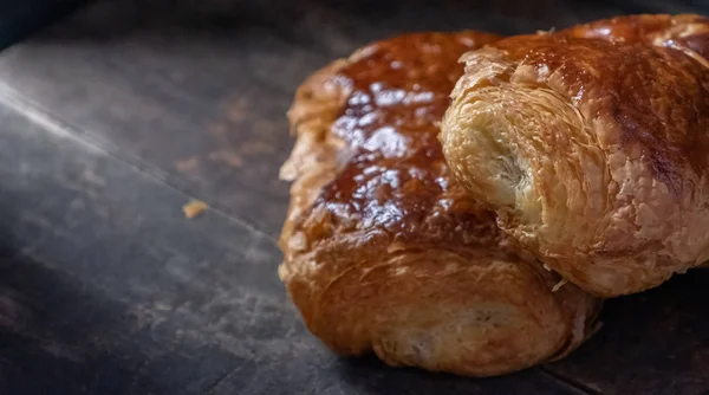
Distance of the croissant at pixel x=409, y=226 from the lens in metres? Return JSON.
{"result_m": 0.340}
